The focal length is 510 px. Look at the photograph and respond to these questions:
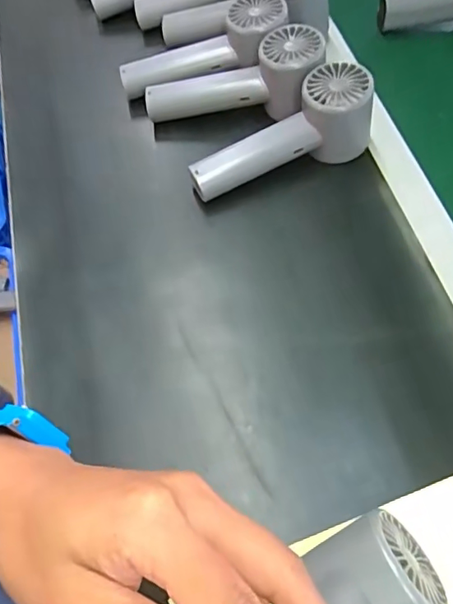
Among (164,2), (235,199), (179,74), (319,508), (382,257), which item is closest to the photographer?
(319,508)

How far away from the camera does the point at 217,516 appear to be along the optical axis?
172 mm

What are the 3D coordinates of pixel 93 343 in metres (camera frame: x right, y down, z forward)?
(-0.097, 0.031, 0.376)

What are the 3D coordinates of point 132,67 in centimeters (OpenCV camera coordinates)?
(-8.6, -21.6, 49.4)

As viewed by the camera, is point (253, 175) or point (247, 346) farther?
point (253, 175)

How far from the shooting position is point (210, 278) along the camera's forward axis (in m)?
0.394

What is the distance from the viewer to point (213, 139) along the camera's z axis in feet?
1.551

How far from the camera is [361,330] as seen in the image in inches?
14.18

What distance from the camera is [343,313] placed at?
367mm

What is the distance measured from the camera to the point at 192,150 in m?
0.472

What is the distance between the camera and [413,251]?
397 mm

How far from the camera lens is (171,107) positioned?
1.549ft

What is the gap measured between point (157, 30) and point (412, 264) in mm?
361

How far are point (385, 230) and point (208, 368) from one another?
17.9 centimetres

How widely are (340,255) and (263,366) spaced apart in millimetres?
110

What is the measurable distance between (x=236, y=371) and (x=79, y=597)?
206 millimetres

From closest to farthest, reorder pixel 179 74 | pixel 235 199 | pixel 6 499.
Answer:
pixel 6 499
pixel 235 199
pixel 179 74

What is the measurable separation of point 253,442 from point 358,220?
0.197 meters

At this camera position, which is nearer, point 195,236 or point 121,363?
point 121,363

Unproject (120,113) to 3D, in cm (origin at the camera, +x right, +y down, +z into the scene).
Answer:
(-9.9, -17.7, 49.9)

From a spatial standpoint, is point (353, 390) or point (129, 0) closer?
point (353, 390)

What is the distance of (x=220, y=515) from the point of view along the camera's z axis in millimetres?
172
